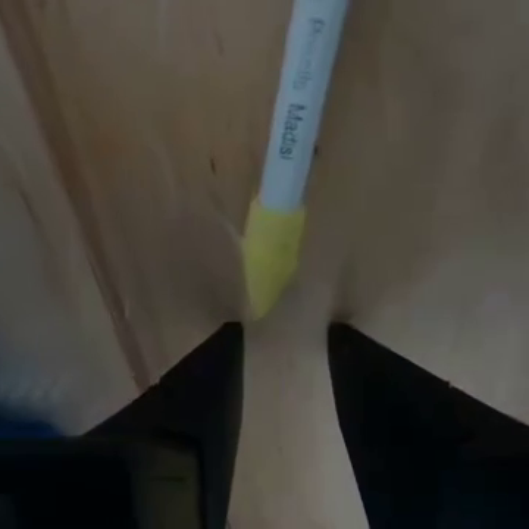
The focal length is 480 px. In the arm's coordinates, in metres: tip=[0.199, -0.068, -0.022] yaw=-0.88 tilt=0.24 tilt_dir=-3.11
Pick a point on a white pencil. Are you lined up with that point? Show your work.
White pencil: pixel (285, 162)
Going straight down, the gripper lands at: (296, 351)
Gap right in the image ≈ -0.003 m
Gap up in the image ≈ 0.048 m
Image right, in the arm's axes = (cos(yaw), sin(yaw)) = (cos(-0.88), sin(-0.88)) = (0.637, -0.771)
Image up, in the arm's axes = (-sin(yaw), cos(yaw)) = (0.771, 0.637)
Move = gap right × image right + gap up × image up = -0.003 × (0.637, -0.771) + 0.048 × (0.771, 0.637) = (0.035, 0.033) m
Target = tip + move = (0.199, -0.068) + (0.035, 0.033) = (0.234, -0.035) m
Distance to move = √(0.035² + 0.033²) = 0.048 m
Lined up (within 0.02 m)? 0.048 ≥ 0.02, so no
